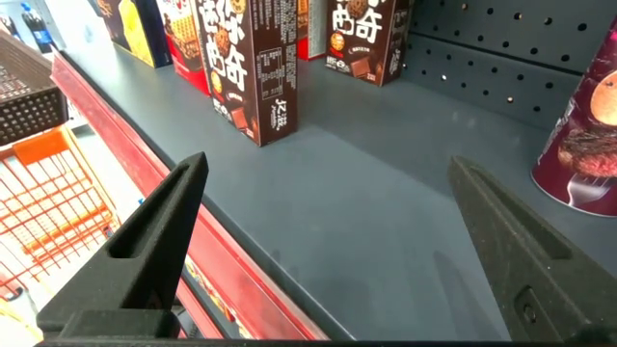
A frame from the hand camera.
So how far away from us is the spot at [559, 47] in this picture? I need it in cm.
28.0
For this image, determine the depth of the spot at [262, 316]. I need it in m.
0.186
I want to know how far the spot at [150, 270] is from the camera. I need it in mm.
78
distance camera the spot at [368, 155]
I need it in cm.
27.8
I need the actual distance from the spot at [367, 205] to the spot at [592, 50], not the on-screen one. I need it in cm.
23.6
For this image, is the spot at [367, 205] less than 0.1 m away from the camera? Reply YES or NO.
NO
